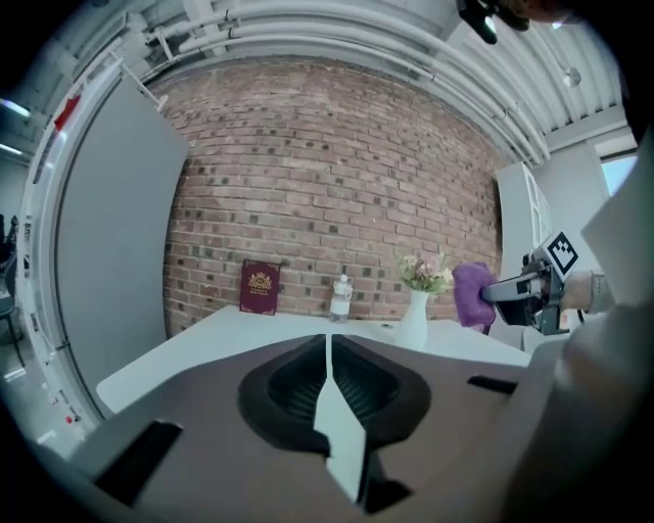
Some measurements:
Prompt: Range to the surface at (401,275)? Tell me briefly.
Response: The camera is 48.3 centimeters from the surface at (401,275).

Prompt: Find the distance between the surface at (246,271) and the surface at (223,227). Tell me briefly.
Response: approx 24.9 centimeters

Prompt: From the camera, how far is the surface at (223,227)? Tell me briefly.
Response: It's about 63.0 centimeters away.

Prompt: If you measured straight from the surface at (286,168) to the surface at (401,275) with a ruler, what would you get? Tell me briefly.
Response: My estimate is 68.1 centimeters.

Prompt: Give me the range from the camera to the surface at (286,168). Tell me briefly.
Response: Roughly 65.9 centimeters from the viewpoint.

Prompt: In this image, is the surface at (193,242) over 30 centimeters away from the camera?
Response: yes

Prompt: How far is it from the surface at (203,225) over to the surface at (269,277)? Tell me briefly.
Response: The distance is about 42.5 centimeters.

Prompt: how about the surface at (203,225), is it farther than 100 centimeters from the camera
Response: no

